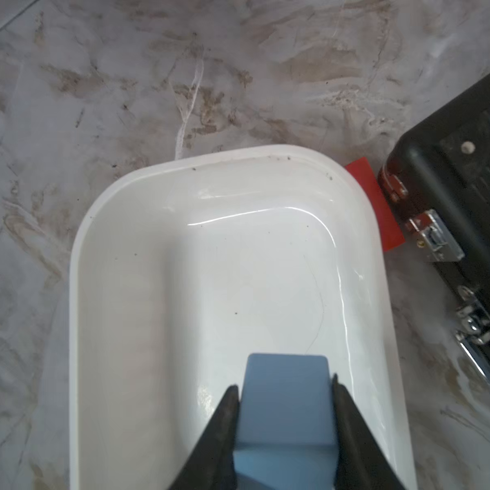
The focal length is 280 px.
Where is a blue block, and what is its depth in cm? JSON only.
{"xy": [285, 455], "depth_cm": 7.3}
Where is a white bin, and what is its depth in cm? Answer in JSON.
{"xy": [228, 254], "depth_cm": 20.1}
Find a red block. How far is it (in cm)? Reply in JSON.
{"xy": [397, 237], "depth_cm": 17.7}
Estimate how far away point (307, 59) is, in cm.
21.4
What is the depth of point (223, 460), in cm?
6.7
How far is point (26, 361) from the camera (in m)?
0.220
